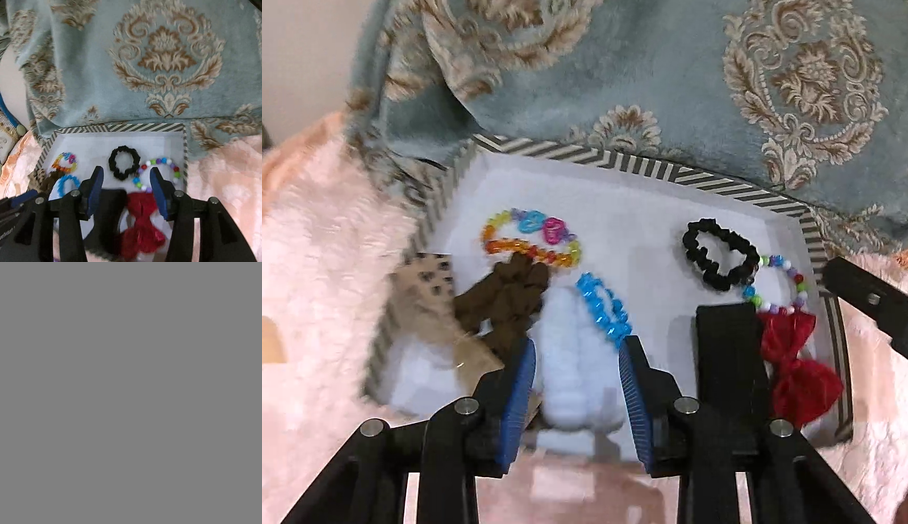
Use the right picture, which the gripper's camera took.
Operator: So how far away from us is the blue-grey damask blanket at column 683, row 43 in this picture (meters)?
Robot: Around 0.222 m.
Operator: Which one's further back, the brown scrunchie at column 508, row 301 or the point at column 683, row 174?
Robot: The point at column 683, row 174, I'd say.
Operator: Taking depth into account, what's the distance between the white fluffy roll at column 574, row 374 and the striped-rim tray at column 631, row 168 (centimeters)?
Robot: I get 18.2 cm.
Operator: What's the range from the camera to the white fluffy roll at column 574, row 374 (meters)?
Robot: Roughly 0.159 m from the viewpoint.
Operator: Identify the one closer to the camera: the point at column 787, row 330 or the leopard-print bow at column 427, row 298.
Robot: The leopard-print bow at column 427, row 298 is nearer the lens.
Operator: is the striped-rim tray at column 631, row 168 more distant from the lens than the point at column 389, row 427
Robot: yes
